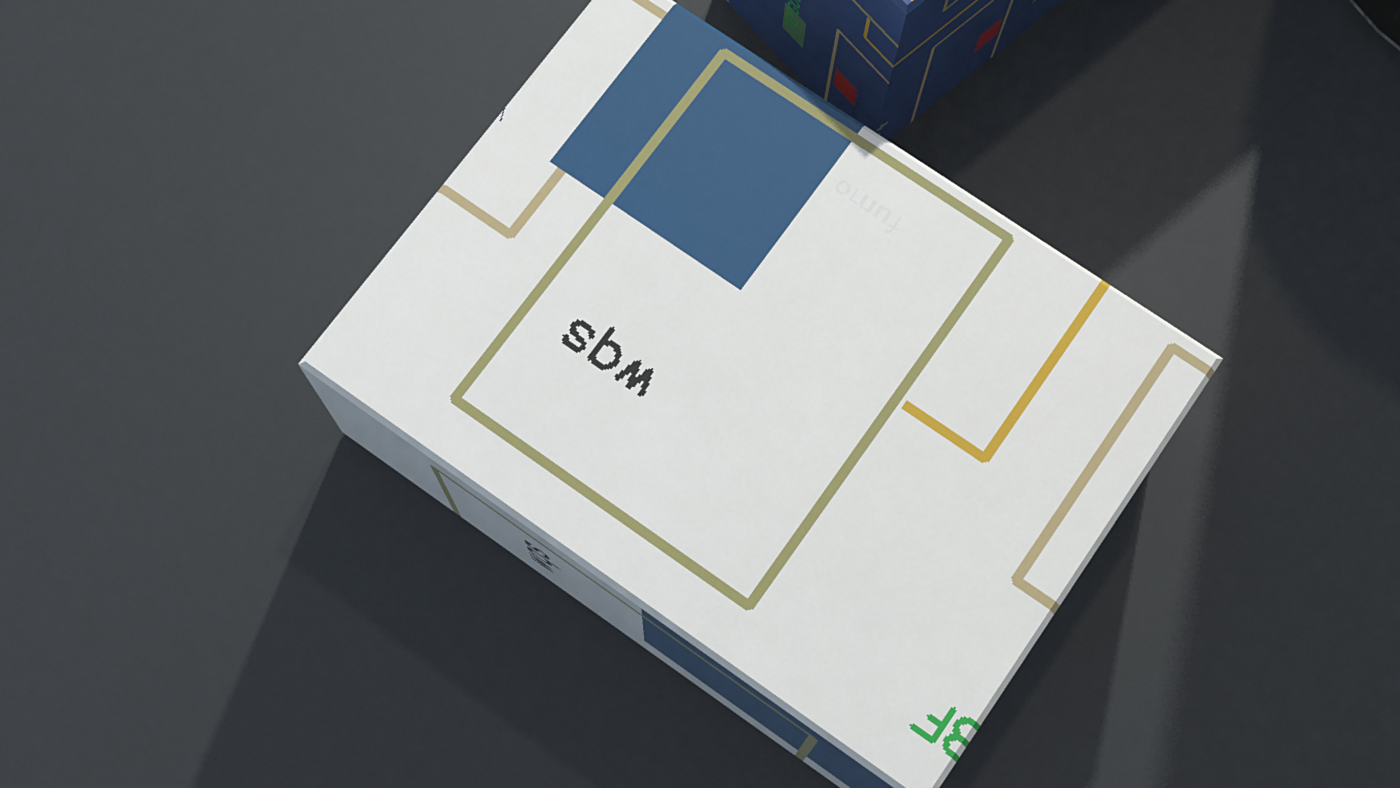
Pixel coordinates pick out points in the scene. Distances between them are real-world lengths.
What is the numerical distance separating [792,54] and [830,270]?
0.057 meters

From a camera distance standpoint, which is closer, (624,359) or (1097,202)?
(624,359)

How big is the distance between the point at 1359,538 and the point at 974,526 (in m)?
0.075

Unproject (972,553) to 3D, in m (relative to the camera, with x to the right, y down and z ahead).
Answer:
(0.036, 0.021, 0.249)

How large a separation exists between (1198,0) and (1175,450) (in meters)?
0.077

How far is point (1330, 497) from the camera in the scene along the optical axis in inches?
11.42

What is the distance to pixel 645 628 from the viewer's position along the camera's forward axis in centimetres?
26.2

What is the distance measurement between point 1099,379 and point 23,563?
0.161 metres

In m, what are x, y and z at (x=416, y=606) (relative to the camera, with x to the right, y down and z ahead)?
(-0.042, 0.032, 0.283)

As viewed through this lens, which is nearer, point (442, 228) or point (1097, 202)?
point (442, 228)

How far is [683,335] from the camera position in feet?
0.842

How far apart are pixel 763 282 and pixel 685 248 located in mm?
12

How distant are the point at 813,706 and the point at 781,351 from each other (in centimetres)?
4.8

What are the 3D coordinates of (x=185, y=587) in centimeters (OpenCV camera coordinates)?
(-7.7, 2.9, 28.4)

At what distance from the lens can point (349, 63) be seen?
1.009ft

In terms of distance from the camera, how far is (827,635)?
0.246 meters

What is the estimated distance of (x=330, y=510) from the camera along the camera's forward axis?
0.942 feet

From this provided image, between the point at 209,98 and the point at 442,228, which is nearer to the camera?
the point at 442,228

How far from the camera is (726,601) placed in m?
0.247

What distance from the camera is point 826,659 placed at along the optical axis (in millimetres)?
245

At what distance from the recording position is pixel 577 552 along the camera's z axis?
0.248 meters
